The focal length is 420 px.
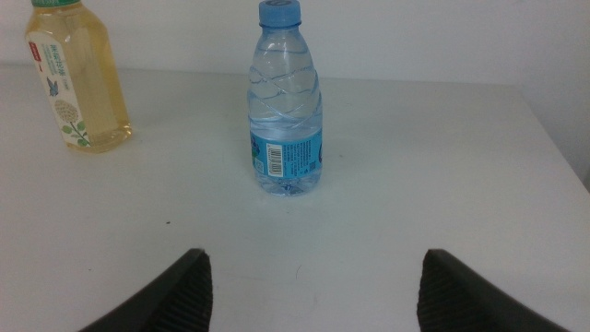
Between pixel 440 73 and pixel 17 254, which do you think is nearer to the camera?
pixel 17 254

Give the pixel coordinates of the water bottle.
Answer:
[287,116]

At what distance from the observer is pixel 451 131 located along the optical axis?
0.499 meters

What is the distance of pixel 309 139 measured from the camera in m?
0.358

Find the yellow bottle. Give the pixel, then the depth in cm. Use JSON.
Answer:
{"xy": [79, 83], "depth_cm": 41.4}

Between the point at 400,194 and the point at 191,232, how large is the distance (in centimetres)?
19.6

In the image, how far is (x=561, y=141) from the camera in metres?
0.647

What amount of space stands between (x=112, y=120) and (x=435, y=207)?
0.349 metres

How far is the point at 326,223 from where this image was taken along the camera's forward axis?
363 millimetres

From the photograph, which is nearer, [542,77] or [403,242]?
[403,242]

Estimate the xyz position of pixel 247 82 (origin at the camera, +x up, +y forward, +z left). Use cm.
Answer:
(12.6, 63.2, 7.1)

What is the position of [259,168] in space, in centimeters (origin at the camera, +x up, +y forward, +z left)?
(-0.2, 38.2, 3.2)

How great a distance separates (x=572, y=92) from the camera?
0.602 meters

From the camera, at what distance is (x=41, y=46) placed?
1.268ft

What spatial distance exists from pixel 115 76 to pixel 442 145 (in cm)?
36.8

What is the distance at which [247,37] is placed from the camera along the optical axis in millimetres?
621

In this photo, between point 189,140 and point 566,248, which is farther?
point 189,140

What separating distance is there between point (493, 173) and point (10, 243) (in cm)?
44.6

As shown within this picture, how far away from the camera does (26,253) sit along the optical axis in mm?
337
